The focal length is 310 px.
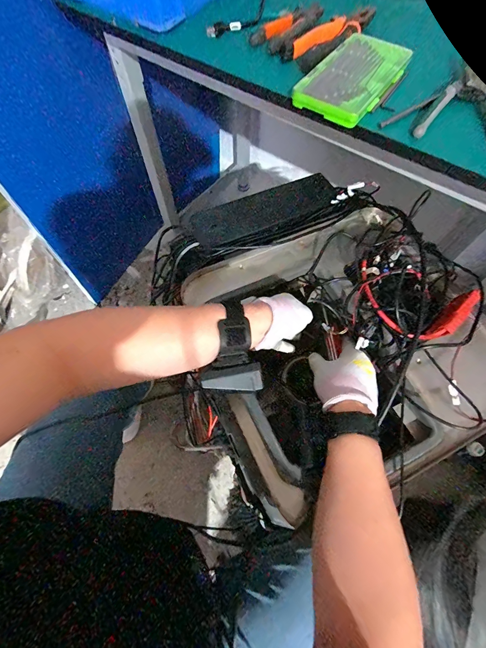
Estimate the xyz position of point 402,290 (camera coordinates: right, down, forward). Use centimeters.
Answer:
(22.9, -4.8, 44.0)

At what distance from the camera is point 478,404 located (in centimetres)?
39.4

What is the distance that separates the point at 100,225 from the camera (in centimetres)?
99.9

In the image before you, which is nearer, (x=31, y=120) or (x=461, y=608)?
(x=461, y=608)

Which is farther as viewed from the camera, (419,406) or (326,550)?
(419,406)

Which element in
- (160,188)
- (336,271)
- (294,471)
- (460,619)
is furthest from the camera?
(160,188)

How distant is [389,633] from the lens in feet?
0.748

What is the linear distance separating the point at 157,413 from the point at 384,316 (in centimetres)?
74.4

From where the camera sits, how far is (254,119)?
1181 mm

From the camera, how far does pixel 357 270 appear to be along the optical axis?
0.481 meters

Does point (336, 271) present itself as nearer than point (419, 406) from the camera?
No

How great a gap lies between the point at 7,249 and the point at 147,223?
481mm

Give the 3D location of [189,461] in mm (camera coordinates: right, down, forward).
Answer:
(-157, 404, 899)

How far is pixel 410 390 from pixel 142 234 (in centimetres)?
100.8

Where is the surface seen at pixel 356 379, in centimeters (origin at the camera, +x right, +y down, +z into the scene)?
(13.3, 6.5, 35.7)

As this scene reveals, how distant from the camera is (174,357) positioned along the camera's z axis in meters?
0.321

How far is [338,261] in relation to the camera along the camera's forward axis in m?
0.484

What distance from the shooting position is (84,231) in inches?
38.36

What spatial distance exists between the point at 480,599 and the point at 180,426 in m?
0.739

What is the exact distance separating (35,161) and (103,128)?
0.602ft

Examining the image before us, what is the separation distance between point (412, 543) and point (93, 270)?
1.231 m

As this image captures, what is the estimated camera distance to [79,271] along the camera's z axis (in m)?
1.074

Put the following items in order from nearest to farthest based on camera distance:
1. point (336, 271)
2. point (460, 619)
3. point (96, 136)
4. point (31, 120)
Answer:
point (336, 271), point (460, 619), point (31, 120), point (96, 136)
